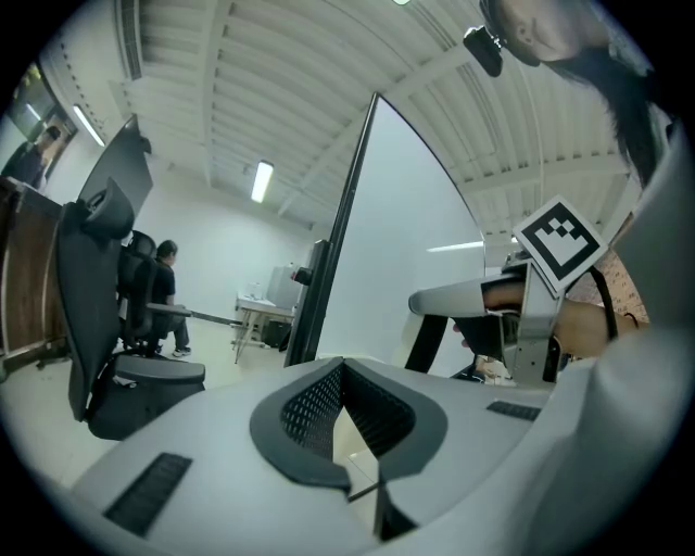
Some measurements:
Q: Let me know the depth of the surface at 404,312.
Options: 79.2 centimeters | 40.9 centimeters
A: 40.9 centimeters
